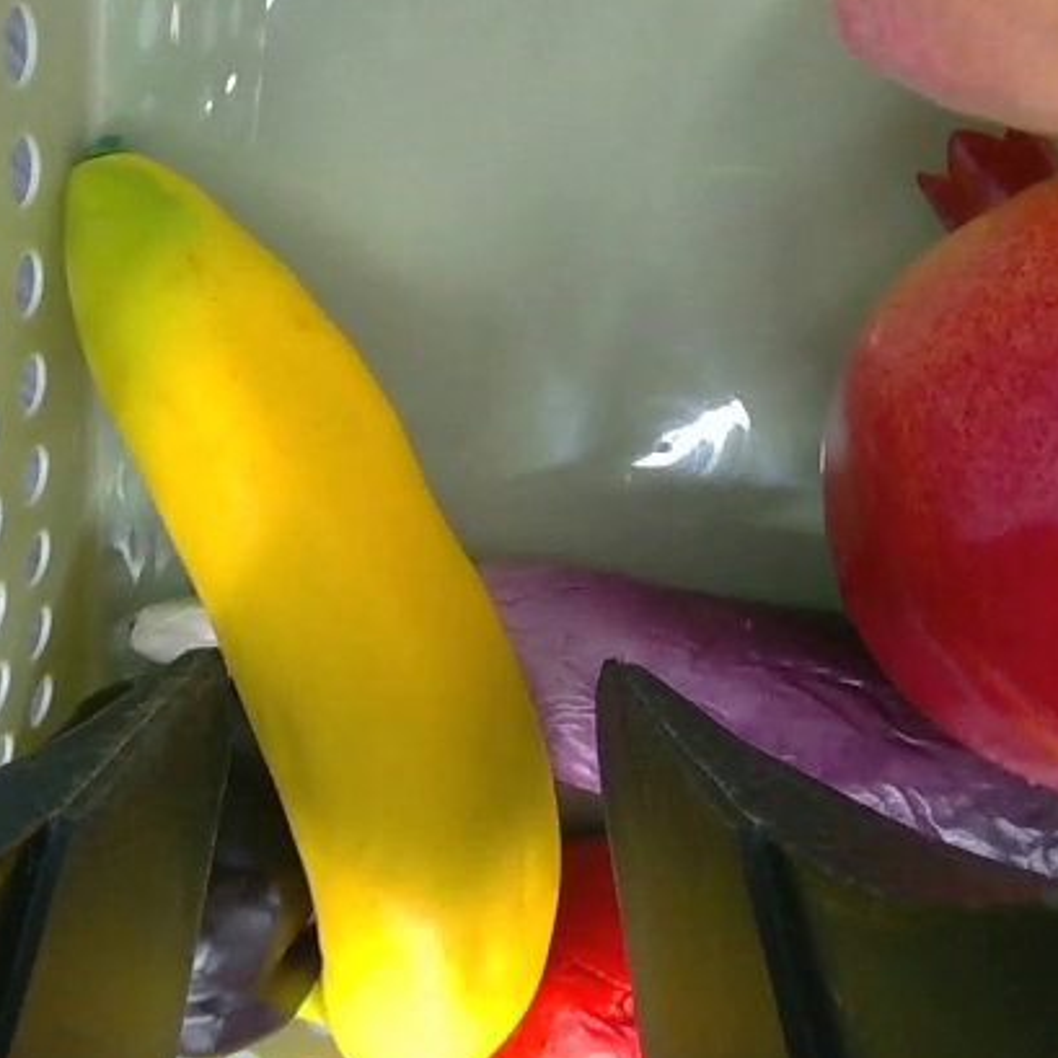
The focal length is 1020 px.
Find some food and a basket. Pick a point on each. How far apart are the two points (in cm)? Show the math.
Food: at (368, 658), depth ≈ 13.1 cm
Basket: at (588, 182), depth ≈ 14.5 cm
Gap in the image plane ≈ 7.4 cm
Depth gap = 14.5 − 13.1 = 1.4 cm
Distance = √(gap in the image plane² + depth gap²) = √(7.4² + 1.4²) = 7.5 cm
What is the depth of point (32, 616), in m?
0.166
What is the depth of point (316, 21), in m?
0.137
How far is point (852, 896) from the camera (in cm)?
6.3
